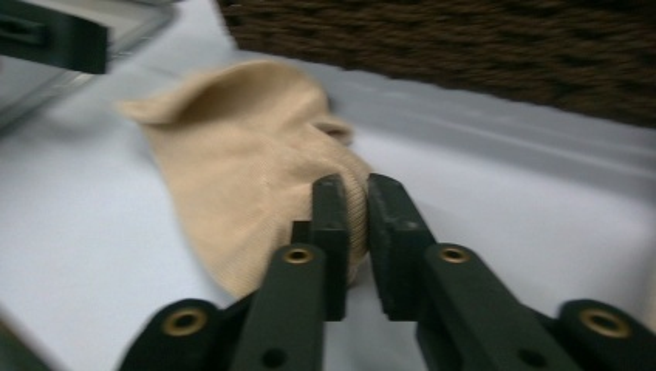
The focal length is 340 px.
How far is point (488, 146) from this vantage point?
0.458 feet

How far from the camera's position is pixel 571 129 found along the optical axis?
139mm

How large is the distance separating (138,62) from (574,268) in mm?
258

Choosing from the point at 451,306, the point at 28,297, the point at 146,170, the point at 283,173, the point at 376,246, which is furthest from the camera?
the point at 146,170

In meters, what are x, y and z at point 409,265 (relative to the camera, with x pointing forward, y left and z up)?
(0.072, -0.018, -0.017)

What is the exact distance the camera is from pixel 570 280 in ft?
0.335

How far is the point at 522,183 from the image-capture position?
0.414 feet

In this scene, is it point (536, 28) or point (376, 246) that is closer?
point (376, 246)

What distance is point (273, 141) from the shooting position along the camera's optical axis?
0.123 m

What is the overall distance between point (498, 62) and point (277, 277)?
5.40 inches

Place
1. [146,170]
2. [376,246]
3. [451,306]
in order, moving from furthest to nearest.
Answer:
[146,170] → [376,246] → [451,306]

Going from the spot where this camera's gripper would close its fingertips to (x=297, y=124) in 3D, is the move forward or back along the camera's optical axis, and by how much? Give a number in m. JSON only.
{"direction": "forward", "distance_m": 0.023}

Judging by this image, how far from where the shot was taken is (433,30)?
0.149 m

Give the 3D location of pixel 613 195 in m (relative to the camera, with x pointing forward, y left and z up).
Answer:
(0.118, -0.101, -0.004)

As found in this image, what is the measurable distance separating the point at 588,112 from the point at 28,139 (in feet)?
0.908

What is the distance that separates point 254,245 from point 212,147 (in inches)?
2.39

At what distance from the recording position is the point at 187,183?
0.130 meters

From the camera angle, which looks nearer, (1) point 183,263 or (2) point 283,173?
(2) point 283,173

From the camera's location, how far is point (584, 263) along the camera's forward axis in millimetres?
105

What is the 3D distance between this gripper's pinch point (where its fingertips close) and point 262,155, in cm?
3.6

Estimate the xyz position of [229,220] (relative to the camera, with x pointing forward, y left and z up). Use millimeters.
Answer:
(102, 30, -11)

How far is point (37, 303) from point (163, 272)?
0.046 meters

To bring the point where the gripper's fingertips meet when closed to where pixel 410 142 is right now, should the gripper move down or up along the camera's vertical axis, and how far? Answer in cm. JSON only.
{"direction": "up", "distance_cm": 2.5}

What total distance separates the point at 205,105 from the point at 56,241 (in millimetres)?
83

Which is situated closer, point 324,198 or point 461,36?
point 324,198

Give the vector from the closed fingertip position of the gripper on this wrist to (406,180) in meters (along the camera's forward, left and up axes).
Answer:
(0.022, -0.023, 0.009)

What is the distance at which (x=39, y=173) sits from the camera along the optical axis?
0.540ft
